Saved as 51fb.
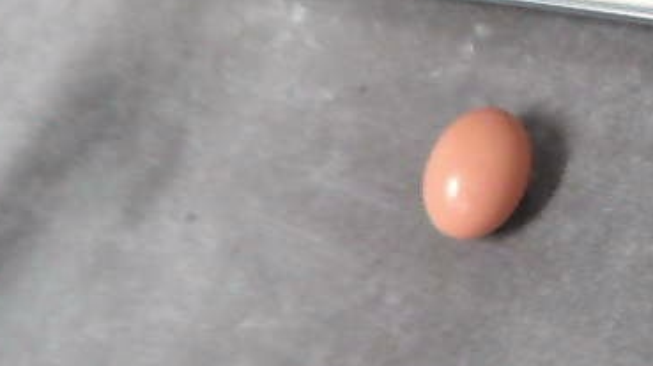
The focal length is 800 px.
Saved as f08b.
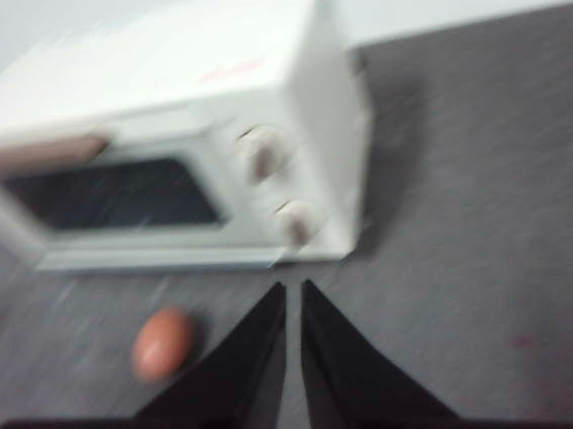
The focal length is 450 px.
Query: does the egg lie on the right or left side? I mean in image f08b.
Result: left
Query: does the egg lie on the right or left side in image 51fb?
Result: right
